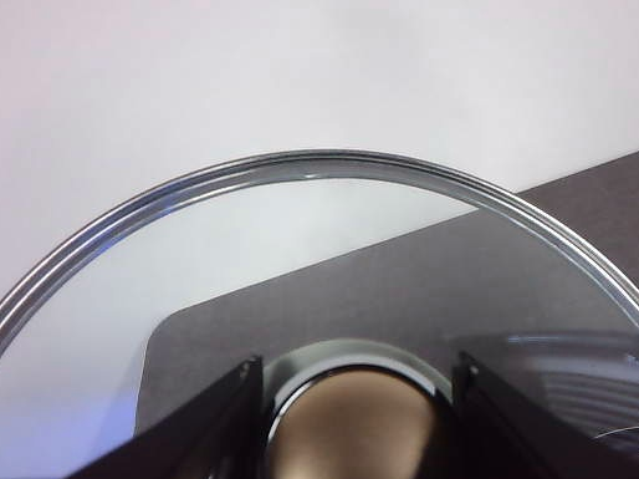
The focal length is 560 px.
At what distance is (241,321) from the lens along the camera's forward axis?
77.7 cm

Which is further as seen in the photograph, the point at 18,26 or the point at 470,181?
the point at 18,26

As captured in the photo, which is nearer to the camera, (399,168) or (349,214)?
(399,168)

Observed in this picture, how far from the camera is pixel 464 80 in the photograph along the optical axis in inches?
26.68

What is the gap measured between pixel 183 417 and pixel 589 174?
788mm

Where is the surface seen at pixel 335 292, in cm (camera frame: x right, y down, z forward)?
(2.0, 7.0, 73.3)

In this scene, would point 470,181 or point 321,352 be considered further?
point 470,181

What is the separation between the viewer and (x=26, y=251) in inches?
29.69

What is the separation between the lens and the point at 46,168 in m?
0.717

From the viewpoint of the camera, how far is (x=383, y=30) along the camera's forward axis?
65.4 cm

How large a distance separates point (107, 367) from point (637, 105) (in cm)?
78.0

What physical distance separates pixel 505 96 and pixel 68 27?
1.671 feet

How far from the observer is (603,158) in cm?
72.0

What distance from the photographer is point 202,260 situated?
0.762 metres

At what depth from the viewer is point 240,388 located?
111 mm

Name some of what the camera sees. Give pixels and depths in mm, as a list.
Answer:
- lid [177,283]: 775 mm

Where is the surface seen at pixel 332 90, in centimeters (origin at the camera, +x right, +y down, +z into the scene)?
(1.6, -17.8, 68.2)

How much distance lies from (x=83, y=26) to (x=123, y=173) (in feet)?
0.556
